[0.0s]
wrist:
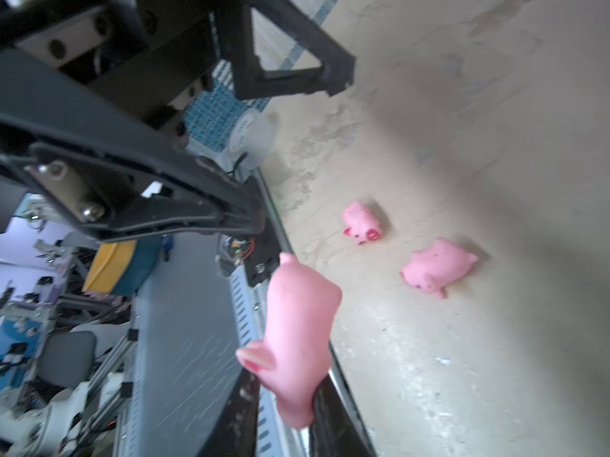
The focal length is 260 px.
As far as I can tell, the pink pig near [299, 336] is 7.7 centimetres from the camera.
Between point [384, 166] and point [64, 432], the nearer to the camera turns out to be point [384, 166].
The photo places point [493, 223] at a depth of 20.5 centimetres.
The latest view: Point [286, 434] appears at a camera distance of 26.4 centimetres.
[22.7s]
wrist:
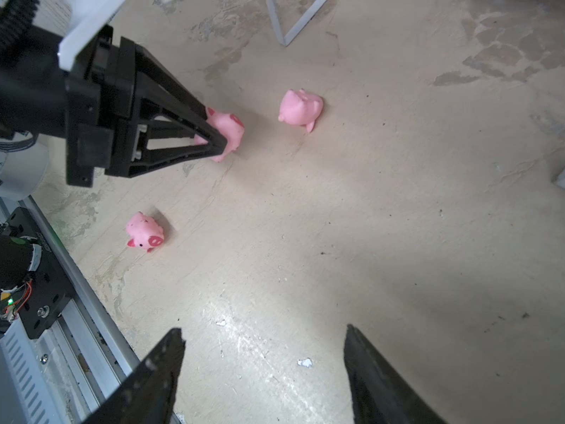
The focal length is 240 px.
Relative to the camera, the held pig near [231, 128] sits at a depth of 20.3 centimetres.
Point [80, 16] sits 11.1 centimetres from the camera.
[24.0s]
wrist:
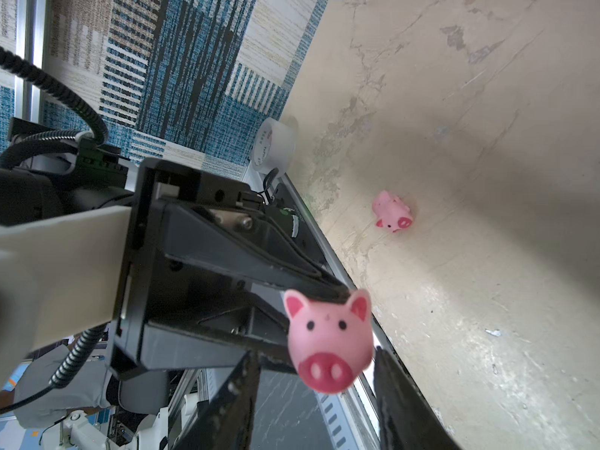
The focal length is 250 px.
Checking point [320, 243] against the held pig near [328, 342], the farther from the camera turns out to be point [320, 243].
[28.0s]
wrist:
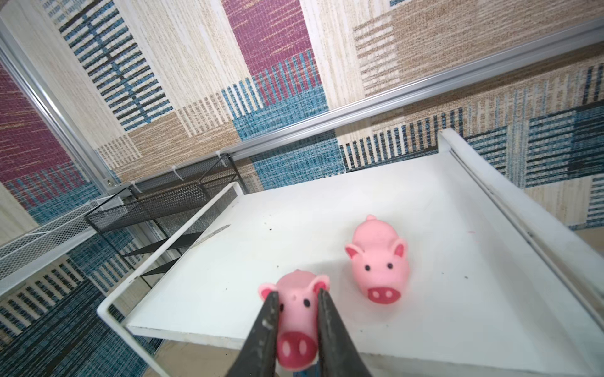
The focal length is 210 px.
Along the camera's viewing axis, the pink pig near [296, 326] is 8.5 centimetres out.
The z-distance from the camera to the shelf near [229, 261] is 20.1 centimetres.
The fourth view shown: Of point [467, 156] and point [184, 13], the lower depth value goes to point [467, 156].
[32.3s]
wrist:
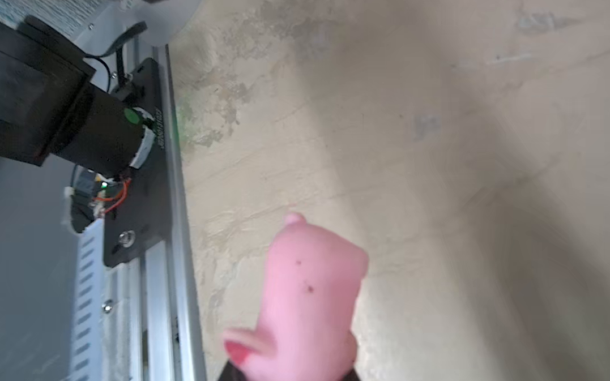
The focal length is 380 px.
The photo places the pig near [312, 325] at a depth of 8.2 centimetres.
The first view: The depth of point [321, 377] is 7.8 centimetres.
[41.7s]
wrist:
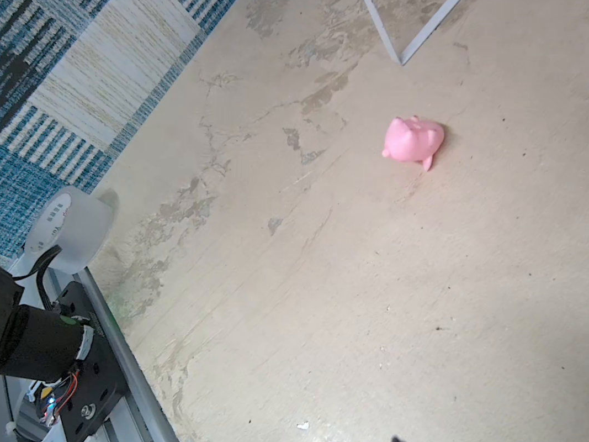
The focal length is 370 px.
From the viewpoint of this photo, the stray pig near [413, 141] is 25.8 centimetres away.
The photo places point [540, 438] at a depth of 16.2 centimetres.
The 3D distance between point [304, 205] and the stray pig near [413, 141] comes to 12.0 centimetres.
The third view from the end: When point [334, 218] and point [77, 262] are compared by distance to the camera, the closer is point [334, 218].
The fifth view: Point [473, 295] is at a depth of 17.2 centimetres.
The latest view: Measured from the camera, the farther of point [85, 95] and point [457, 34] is point [85, 95].
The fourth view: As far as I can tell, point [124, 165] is 57.8 centimetres from the camera.
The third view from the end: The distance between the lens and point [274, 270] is 17.0 centimetres.
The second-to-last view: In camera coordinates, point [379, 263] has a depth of 19.8 centimetres.
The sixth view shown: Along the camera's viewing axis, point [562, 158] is 21.8 centimetres out.
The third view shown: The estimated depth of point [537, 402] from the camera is 15.6 centimetres.
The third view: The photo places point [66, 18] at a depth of 43.6 centimetres.
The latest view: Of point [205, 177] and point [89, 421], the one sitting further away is point [205, 177].
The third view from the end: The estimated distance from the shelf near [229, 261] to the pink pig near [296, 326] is 13.4 centimetres.
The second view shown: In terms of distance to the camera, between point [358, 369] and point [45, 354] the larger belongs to point [45, 354].
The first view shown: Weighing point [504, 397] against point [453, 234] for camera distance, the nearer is point [504, 397].
